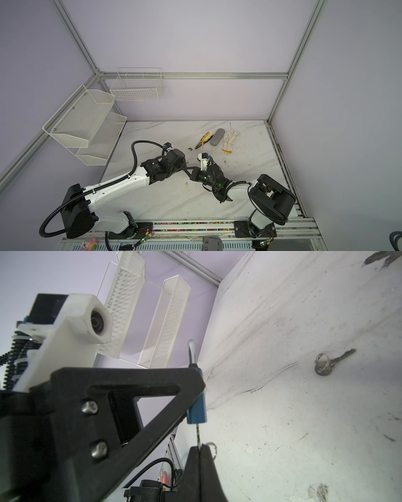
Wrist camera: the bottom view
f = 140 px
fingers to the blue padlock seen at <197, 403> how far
roughly 32 millimeters
